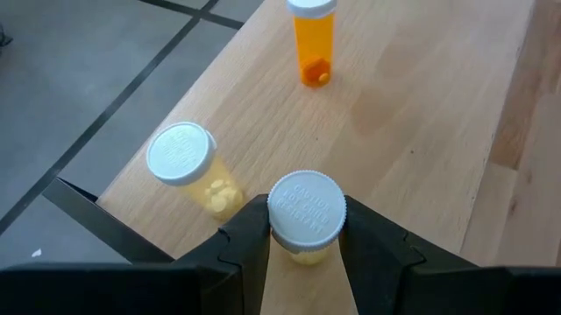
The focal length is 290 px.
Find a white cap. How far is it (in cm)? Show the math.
Pixel: (307, 204)
Endpoints: (303, 171), (311, 250)
Size in pixels = sqrt((311 - 303)**2 + (250 - 171)**2) = 79 px
Physical size ~ 2.7 cm
Distance from the camera = focal length * physical size / size in pixels = 290 * 2.7 / 79 = 9.9 cm
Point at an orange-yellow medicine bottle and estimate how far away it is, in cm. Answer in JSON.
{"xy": [318, 59], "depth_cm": 17.7}
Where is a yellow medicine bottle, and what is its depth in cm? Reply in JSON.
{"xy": [186, 164], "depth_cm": 10.9}
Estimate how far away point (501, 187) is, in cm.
28.4
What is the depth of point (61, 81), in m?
1.734
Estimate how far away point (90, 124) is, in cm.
153.9
